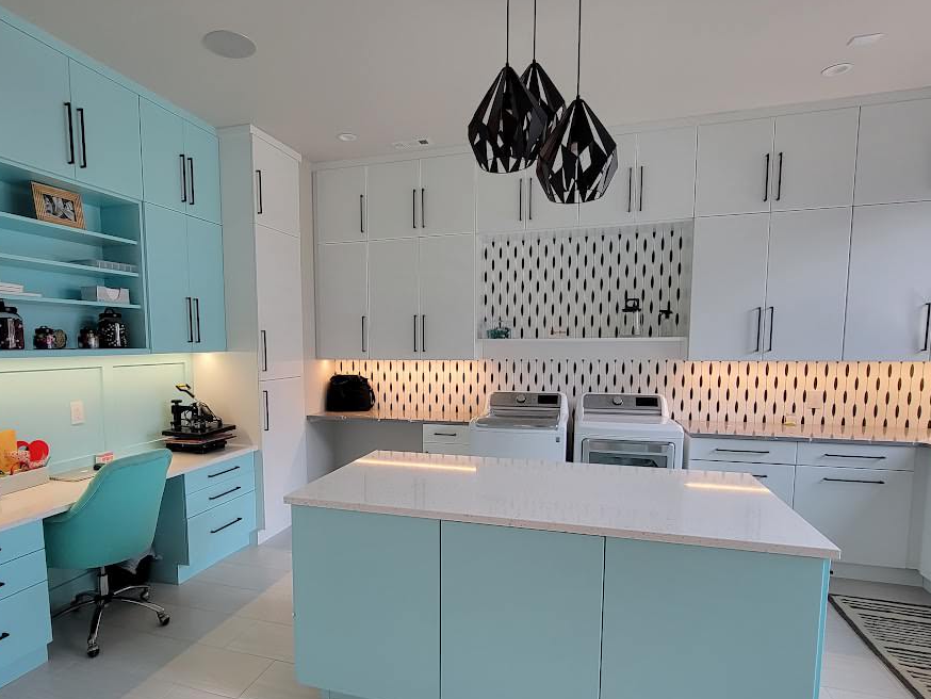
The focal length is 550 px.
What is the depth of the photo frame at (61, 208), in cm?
272.9
